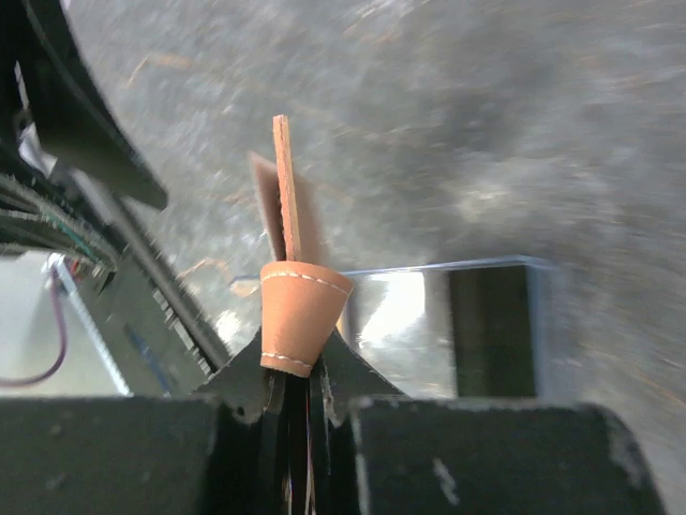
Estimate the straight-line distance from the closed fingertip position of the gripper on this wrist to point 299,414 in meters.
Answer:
0.051

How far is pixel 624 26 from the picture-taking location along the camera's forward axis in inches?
9.86

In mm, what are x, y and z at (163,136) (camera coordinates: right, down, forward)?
(-187, -125, 466)

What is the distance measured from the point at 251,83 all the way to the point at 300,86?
0.057 m

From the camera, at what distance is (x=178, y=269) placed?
0.448 meters

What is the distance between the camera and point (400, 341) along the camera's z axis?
315 mm

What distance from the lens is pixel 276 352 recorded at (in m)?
0.096

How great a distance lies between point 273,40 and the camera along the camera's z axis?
1.257ft

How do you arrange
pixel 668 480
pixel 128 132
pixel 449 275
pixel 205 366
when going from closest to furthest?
pixel 668 480, pixel 449 275, pixel 205 366, pixel 128 132

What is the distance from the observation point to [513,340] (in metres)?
0.270

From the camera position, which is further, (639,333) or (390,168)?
(390,168)

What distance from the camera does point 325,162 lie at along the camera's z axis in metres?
0.352

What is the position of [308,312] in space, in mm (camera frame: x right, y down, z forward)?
(-8, 12, 97)

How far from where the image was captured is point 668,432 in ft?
0.778

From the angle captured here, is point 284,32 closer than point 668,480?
No

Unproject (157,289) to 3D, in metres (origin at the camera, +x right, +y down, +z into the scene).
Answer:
(-0.193, 0.033, 0.466)

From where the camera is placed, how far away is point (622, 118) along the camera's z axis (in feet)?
0.820

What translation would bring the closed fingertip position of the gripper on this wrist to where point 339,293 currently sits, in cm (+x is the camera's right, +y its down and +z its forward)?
(1.3, -1.0, -4.7)

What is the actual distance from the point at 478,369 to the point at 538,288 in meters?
0.058

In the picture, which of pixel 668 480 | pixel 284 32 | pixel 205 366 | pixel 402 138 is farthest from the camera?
pixel 205 366

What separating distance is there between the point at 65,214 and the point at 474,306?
8.85 inches

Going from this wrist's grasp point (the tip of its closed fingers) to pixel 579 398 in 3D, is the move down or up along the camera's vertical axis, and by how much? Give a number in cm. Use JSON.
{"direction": "down", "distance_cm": 5.8}

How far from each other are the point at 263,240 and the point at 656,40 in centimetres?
28.1

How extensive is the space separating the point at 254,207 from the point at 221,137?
3.14 inches

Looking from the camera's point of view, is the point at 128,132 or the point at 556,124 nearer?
the point at 556,124

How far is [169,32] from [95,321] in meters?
0.333

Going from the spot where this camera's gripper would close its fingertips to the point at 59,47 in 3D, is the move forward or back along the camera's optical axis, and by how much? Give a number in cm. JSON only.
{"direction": "forward", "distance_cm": 4.3}
